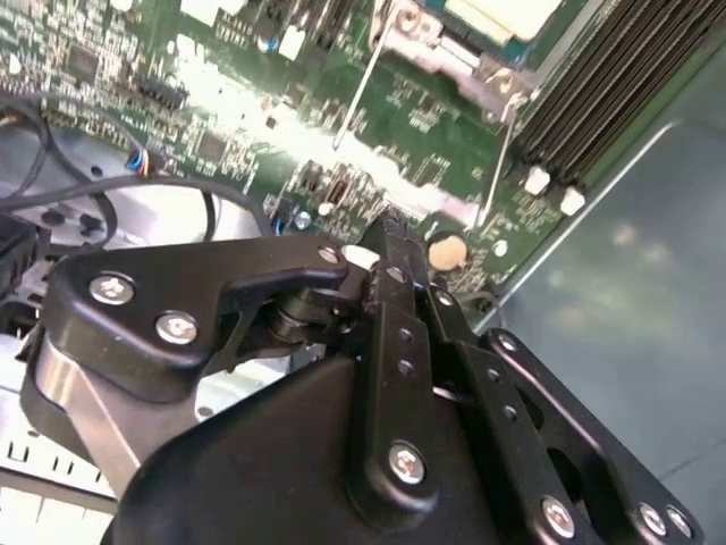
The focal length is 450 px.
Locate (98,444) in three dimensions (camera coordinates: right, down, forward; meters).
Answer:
(-0.038, 0.025, 0.065)

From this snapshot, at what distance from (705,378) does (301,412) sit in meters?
0.125

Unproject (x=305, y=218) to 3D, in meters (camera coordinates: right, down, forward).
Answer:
(-0.027, -0.025, 0.221)

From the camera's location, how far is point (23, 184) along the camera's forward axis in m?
0.200

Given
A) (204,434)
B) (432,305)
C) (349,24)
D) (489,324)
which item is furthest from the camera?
(489,324)

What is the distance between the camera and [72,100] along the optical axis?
19.0 centimetres

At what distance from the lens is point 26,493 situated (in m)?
0.213

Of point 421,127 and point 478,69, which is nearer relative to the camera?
point 478,69

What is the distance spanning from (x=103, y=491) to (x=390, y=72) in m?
0.232

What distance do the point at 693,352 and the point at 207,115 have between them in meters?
0.201

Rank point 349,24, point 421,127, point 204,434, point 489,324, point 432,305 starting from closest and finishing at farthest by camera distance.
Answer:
point 204,434 → point 432,305 → point 349,24 → point 421,127 → point 489,324

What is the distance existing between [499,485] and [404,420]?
19 millimetres

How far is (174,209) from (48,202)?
5.6cm

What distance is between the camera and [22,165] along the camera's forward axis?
21.1 cm

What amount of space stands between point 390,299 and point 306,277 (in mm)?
21

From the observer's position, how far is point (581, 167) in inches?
7.89

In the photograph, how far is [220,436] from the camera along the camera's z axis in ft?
0.197

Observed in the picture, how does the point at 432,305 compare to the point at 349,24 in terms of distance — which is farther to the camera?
the point at 349,24

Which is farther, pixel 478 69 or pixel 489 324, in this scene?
pixel 489 324

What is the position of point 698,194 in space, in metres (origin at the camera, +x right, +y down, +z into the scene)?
(0.122, -0.027, 0.161)

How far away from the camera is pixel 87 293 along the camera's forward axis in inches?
2.60

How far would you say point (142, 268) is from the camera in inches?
3.02

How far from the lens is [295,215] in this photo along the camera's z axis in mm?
221
